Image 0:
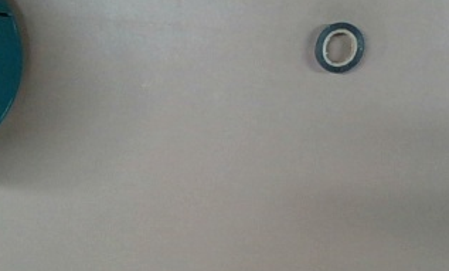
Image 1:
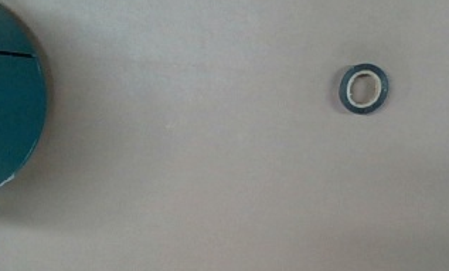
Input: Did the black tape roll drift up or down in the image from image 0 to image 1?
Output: Down.
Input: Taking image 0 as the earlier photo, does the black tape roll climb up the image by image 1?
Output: No.
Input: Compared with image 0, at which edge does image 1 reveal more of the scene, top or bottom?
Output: Top.
